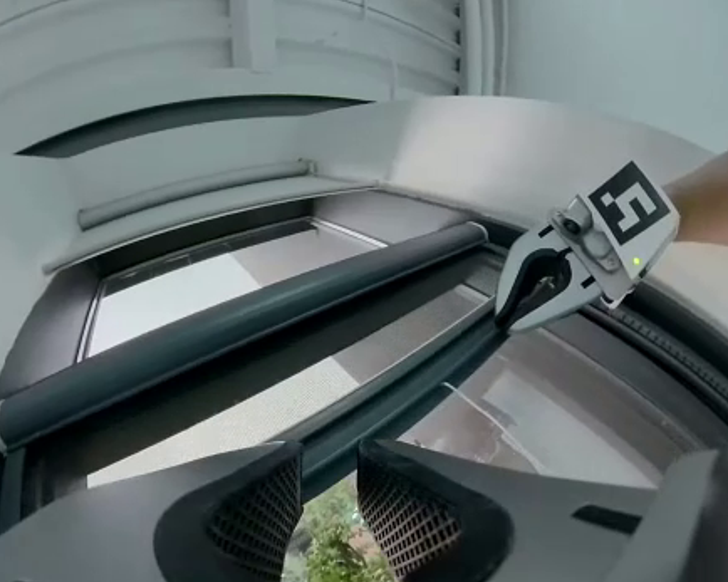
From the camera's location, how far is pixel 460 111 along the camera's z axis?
46.1 centimetres

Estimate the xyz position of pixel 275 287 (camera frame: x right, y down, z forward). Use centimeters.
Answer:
(-9.3, -0.5, 25.9)

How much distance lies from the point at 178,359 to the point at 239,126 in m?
0.825

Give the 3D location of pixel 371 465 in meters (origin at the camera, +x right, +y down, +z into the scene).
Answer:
(0.005, 0.070, 0.089)

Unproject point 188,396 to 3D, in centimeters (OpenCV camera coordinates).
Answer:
(-14.9, 8.9, 17.4)

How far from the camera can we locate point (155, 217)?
429mm

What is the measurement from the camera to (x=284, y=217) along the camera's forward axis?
883mm

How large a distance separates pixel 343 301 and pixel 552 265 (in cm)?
22.4

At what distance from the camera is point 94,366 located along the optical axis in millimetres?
141

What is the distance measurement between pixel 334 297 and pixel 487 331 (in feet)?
0.535

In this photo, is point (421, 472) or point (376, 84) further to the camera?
point (376, 84)

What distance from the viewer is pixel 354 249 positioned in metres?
0.744

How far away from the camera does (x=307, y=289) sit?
0.872ft

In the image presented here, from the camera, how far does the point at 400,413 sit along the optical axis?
6.03 inches

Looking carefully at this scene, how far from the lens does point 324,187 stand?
618mm

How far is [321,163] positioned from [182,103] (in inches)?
20.96

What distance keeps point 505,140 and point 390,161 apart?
0.969 feet

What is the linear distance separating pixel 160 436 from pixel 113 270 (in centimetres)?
70.9

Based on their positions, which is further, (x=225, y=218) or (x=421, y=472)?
(x=225, y=218)

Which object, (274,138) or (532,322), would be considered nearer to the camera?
(532,322)

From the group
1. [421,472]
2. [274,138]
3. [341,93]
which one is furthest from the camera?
[341,93]

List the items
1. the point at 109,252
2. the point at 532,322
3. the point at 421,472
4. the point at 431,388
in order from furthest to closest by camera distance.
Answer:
the point at 109,252
the point at 532,322
the point at 431,388
the point at 421,472

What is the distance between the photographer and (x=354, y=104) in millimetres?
1065
